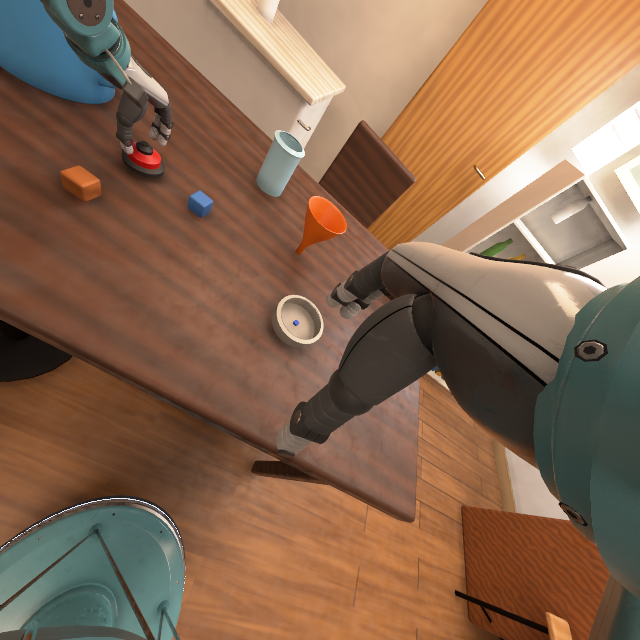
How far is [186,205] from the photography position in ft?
1.642

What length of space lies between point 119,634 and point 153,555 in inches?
18.10

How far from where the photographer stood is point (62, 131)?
1.374ft

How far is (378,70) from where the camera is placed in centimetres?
165.1

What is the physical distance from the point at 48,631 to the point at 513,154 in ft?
8.269

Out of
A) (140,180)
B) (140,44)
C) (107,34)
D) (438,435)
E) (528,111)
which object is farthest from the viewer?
(438,435)

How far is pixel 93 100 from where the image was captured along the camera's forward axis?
46.8 cm

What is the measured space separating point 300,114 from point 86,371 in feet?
4.722

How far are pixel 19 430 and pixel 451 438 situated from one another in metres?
2.428

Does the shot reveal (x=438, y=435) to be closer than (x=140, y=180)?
No

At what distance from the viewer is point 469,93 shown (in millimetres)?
1463

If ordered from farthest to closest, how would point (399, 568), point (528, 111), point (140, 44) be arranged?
1. point (528, 111)
2. point (399, 568)
3. point (140, 44)

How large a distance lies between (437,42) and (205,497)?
273.4 centimetres

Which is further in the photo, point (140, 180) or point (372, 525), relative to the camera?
point (372, 525)

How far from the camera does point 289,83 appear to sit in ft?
3.433

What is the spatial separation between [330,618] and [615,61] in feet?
9.742

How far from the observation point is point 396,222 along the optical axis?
213.7 cm

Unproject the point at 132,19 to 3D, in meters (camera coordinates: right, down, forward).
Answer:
(-0.507, -0.812, 0.651)

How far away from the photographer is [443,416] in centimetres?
202.7

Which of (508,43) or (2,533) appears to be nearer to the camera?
(2,533)

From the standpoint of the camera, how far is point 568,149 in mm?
1648

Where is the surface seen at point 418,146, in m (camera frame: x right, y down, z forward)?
(0.701, -1.236, 1.715)

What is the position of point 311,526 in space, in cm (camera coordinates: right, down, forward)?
(-3.9, 94.8, 110.6)
